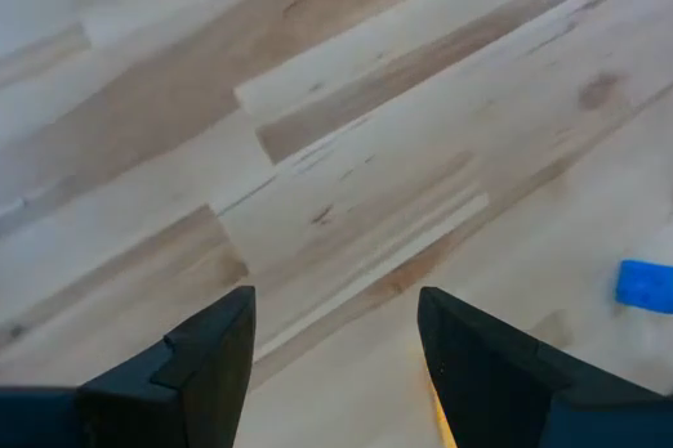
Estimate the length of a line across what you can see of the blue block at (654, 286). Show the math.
Actual size ≈ 3.3 cm
Opposite edges: (651, 311), (658, 264)
Apparent size = √((658 - 651)² + (311 - 264)²) = 48 px
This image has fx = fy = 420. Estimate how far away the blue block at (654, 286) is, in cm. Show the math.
Depth = focal length × actual size / apparent size = 420 × 3.3 / 48 = 28.9 cm
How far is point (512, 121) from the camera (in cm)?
25.9
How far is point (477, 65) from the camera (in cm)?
24.8
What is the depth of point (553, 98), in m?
0.27
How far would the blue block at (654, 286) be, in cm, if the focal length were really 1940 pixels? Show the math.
Depth = focal length × actual size / apparent size = 1940 × 3.3 / 48 = 133.4 cm
